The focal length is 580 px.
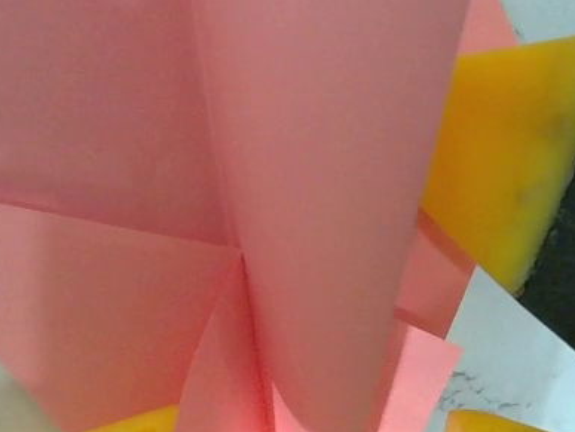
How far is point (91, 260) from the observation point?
89 millimetres

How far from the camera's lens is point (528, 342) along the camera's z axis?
0.161m

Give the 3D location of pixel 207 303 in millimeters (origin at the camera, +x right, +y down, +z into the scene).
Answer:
(-14, 15, 100)

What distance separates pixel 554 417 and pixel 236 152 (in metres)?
0.145

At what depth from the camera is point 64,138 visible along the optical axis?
0.087m

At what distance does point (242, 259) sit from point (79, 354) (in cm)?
3.0

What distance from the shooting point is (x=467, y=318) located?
0.474ft

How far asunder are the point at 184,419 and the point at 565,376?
14.0cm

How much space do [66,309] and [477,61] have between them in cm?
7.0

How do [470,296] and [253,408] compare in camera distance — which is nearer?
[253,408]

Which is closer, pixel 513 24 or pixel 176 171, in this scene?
pixel 176 171

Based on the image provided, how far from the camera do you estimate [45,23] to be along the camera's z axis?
84 mm

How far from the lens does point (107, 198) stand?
9.1cm

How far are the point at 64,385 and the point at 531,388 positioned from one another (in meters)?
0.133

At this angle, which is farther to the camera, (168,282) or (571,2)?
(571,2)

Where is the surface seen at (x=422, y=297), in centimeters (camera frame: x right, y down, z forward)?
(2.5, 1.5, 10.6)

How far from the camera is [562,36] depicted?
0.504 ft

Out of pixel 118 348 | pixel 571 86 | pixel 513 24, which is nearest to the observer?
pixel 571 86

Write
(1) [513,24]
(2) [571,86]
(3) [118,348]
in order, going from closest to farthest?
(2) [571,86]
(3) [118,348]
(1) [513,24]

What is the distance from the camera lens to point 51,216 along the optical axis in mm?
86

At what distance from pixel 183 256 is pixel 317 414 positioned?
3.4cm

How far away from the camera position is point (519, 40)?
0.471 ft

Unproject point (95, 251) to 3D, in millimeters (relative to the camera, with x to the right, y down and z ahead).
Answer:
(-29, 6, 90)
